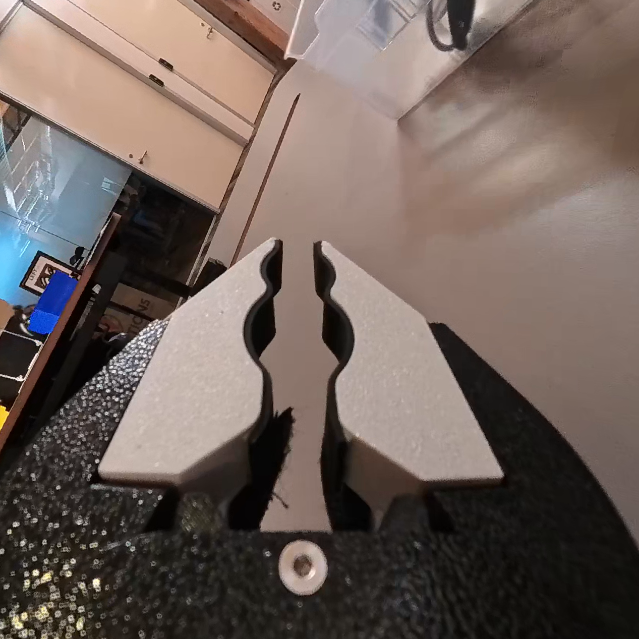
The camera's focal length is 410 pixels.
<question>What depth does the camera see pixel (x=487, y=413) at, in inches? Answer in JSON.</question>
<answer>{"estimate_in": 3.0}</answer>
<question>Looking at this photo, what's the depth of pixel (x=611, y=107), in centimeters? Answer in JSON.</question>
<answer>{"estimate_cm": 17.4}</answer>
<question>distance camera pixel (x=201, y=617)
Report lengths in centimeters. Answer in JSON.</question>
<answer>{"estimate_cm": 4.8}</answer>
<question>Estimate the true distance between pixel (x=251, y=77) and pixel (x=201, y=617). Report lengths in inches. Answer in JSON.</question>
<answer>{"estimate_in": 218.6}</answer>
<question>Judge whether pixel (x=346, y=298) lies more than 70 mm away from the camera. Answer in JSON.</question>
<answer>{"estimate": true}</answer>
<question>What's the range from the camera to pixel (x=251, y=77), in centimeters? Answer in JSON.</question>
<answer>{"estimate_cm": 465.1}</answer>
